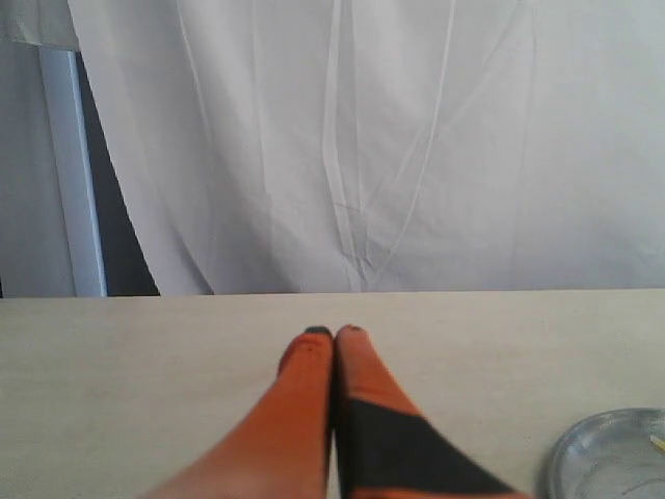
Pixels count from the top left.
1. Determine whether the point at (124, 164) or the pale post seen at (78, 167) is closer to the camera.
point at (124, 164)
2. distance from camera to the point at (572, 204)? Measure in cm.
86.2
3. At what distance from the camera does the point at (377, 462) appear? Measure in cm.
6.6
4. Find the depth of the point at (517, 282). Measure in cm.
89.6
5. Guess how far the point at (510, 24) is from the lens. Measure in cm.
76.7
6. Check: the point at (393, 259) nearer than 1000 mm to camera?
yes
